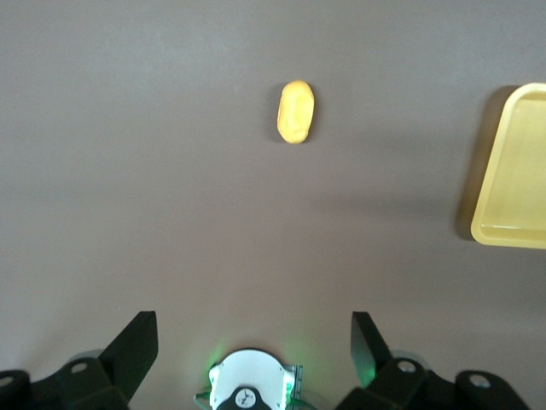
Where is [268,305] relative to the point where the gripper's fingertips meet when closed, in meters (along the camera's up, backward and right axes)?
(-0.132, -0.500, -0.004)

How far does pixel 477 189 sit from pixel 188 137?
497 millimetres

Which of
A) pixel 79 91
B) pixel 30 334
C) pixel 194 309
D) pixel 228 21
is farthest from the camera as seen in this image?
pixel 30 334

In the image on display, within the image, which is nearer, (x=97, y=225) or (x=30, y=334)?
(x=97, y=225)

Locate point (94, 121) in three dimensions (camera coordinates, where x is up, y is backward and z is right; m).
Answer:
(0.150, -0.566, -0.312)

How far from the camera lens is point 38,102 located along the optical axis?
0.56 m

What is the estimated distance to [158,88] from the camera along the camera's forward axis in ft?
1.77

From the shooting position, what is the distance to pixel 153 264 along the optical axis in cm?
65.3

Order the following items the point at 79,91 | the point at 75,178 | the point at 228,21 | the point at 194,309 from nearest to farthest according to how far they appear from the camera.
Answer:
the point at 228,21
the point at 79,91
the point at 75,178
the point at 194,309

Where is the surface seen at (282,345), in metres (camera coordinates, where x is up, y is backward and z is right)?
(-0.288, -0.696, 0.015)

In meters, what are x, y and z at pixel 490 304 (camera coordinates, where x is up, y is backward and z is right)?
(-0.183, -0.625, 0.411)

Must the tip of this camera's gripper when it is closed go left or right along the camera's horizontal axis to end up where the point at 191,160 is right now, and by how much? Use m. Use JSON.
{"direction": "left", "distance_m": 0.136}

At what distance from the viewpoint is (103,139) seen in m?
0.57

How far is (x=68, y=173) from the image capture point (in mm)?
602

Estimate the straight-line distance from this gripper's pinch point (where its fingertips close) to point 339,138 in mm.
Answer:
436

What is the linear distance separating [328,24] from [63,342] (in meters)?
0.84

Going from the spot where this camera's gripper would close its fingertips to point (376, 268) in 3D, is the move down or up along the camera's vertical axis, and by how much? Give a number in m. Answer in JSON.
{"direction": "down", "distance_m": 0.050}

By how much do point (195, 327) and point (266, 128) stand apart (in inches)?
17.32

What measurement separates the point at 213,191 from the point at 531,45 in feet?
1.77

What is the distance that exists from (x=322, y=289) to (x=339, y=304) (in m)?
0.05

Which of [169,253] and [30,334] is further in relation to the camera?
[30,334]

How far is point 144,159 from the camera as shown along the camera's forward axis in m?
0.58

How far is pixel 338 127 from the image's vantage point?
0.54m

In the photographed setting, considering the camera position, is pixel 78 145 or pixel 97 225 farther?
pixel 97 225

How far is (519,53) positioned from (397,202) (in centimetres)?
27.8

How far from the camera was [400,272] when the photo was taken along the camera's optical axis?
2.027 feet

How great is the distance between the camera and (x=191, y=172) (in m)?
0.58
